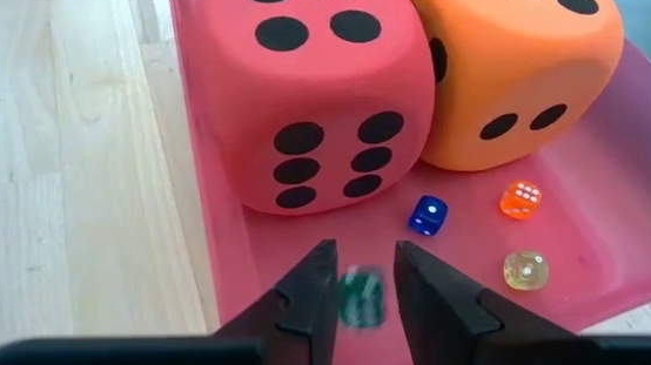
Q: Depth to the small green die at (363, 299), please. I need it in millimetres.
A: 103 millimetres
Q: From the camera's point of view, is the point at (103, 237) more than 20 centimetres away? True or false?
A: False
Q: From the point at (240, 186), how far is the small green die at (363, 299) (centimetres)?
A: 6.4 centimetres
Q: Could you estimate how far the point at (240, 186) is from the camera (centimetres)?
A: 14.1 centimetres
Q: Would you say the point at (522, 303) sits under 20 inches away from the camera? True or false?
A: True
